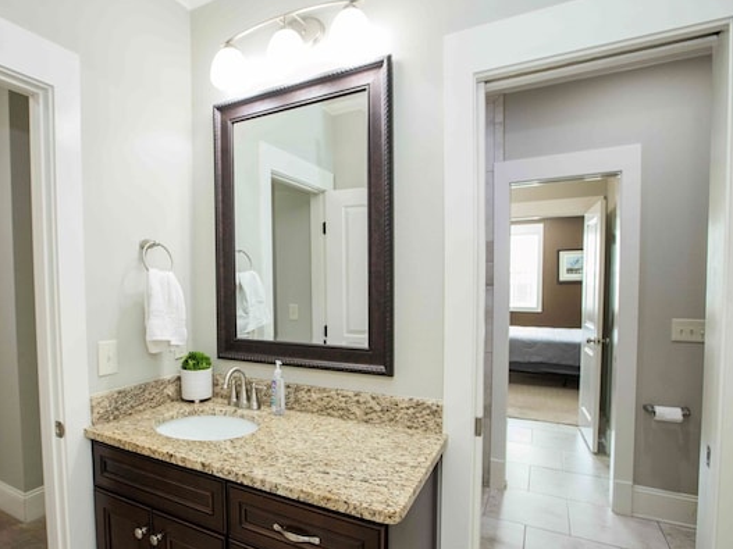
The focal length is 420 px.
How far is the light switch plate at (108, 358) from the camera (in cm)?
156.8
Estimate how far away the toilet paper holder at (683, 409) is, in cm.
239.8
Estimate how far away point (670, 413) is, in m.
2.340
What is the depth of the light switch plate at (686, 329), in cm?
238.1
